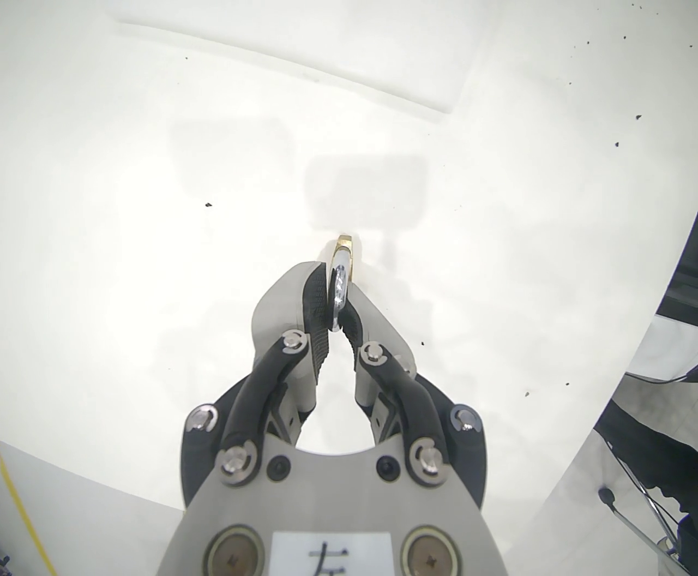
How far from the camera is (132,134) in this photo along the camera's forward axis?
14.4 cm

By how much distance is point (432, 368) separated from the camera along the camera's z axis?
0.597 feet

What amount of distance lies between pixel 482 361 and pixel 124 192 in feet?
0.852

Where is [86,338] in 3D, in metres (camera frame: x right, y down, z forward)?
(-0.190, 0.038, 0.185)

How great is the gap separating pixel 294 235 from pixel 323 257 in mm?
22

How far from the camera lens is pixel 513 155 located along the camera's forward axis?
0.140 m

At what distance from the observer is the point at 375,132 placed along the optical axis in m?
0.139

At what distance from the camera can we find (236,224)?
156 mm

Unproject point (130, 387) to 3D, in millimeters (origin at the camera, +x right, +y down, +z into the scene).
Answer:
(-164, 77, 195)

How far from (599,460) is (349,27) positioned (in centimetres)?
177.2

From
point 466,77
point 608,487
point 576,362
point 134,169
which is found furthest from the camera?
point 608,487

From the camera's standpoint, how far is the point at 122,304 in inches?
6.89

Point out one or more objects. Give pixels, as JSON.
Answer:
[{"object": "silver shackle", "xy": [343, 257]}]

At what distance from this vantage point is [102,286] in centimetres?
17.2

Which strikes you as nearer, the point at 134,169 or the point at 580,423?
the point at 134,169

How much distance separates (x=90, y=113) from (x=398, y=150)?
0.605ft

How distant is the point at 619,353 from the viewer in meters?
0.177

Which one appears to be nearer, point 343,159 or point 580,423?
point 343,159
